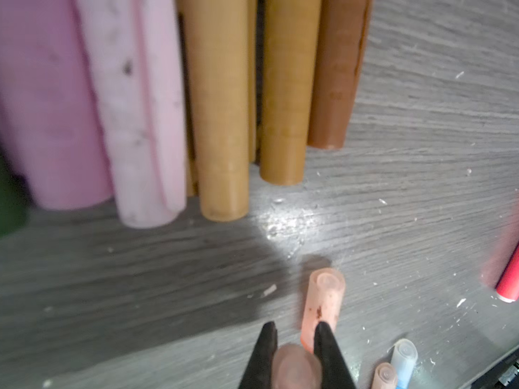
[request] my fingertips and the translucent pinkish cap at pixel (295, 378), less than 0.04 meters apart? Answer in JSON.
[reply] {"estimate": true}
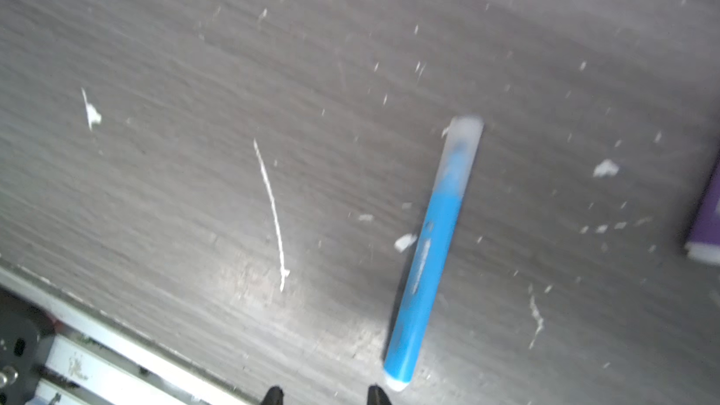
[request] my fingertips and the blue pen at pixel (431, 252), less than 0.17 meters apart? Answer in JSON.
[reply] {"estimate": true}
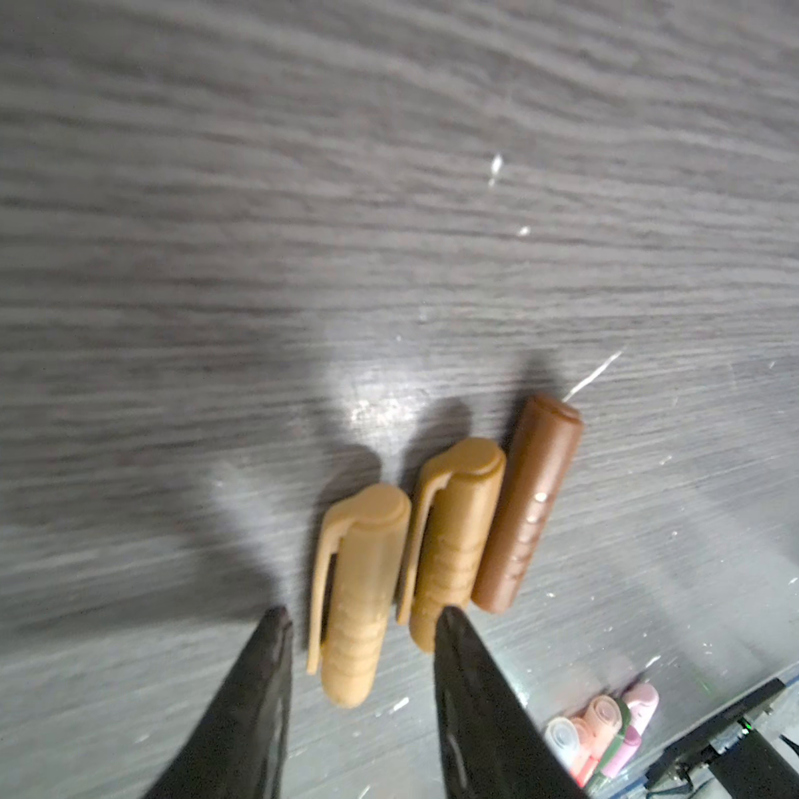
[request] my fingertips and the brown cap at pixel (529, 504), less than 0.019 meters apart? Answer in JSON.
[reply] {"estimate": false}
